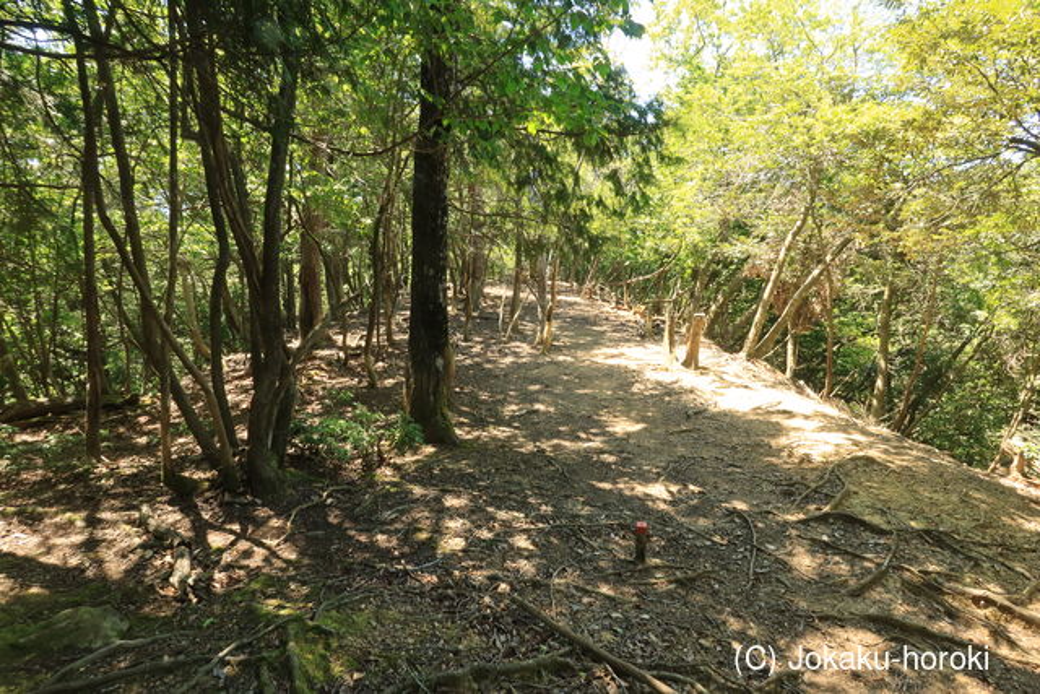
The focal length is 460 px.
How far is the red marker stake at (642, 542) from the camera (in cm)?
416.4
